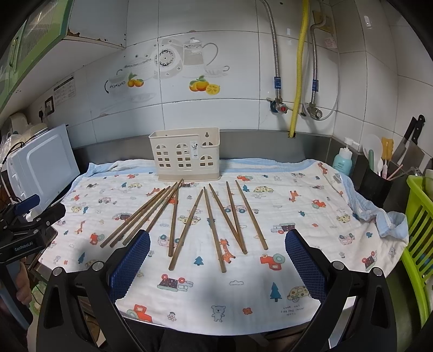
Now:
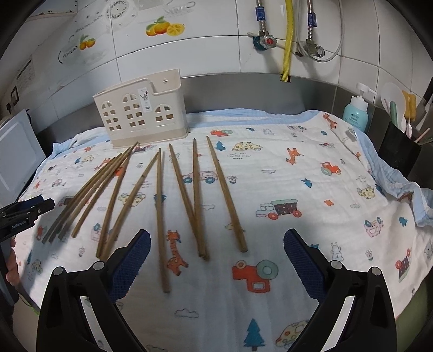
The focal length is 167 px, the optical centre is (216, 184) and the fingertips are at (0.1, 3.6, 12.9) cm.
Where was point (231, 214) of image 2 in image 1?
[257, 230]
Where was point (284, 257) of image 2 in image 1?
[285, 252]
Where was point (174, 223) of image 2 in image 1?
[223, 235]
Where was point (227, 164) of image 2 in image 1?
[251, 201]
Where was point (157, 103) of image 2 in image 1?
[203, 153]
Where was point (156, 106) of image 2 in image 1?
[201, 155]
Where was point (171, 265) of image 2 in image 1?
[225, 257]
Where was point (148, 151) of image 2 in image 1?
[193, 187]
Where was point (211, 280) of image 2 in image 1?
[248, 265]
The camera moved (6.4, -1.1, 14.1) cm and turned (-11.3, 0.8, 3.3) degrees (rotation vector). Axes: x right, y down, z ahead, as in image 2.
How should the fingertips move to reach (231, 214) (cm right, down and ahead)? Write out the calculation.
In image 1: (257, 230)
Lens distortion: too large to triangulate
Depth by eye ≈ 19.3 cm
Right of the camera = (x - centre x) · depth / focal length = (231 - 216) · 19.3 / 167 = 1.7 cm
Down from the camera = (y - centre y) · depth / focal length = (214 - 184) · 19.3 / 167 = 3.5 cm
From the fingertips = (right, down, depth) - fingertips = (1.7, 3.5, 19.3) - (0.1, 3.6, 12.9) = (1.6, -0.1, 6.4) cm
If I closed now, would that point be between the fingertips? no
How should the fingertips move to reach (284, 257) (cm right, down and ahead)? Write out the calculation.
In image 1: (285, 252)
Lens distortion: too large to triangulate
Depth by eye ≈ 15.0 cm
Right of the camera ≈ 7.0 cm
Down from the camera ≈ 7.5 cm
From the fingertips = (right, down, depth) - fingertips = (7.0, 7.5, 15.0) - (0.1, 3.6, 12.9) = (6.9, 3.9, 2.1) cm
If I closed now, would that point be between the fingertips? no
